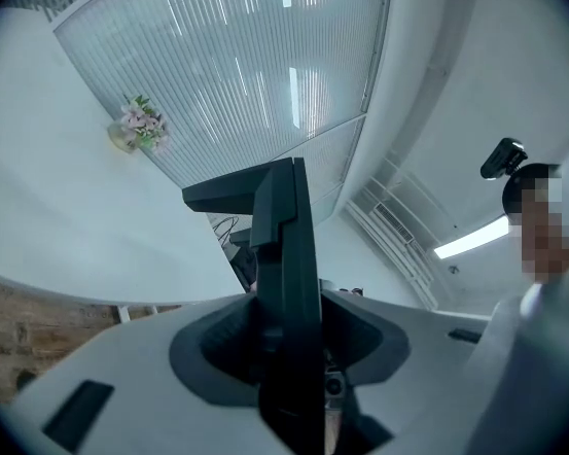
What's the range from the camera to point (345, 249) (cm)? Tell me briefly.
The camera sees point (345, 249) at a depth of 278 centimeters.
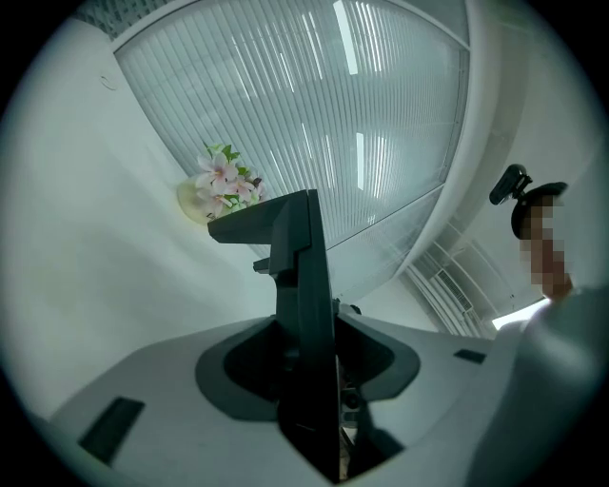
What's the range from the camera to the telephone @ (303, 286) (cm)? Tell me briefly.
The camera sees the telephone @ (303, 286) at a depth of 9 centimeters.
